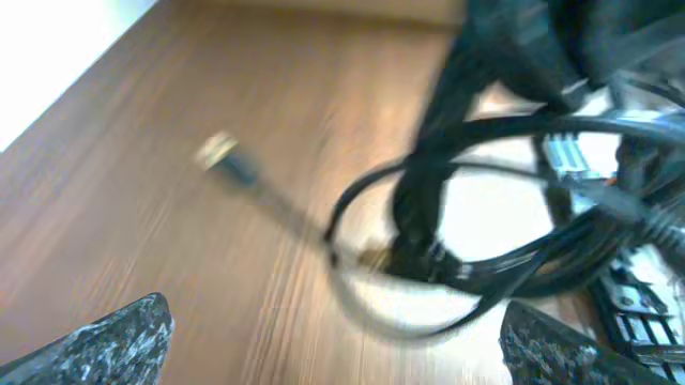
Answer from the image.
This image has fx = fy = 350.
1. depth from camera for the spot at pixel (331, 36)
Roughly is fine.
28 inches or so.
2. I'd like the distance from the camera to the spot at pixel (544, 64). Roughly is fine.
Roughly 4 inches.
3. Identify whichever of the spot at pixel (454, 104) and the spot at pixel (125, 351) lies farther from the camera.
The spot at pixel (454, 104) is the farther one.
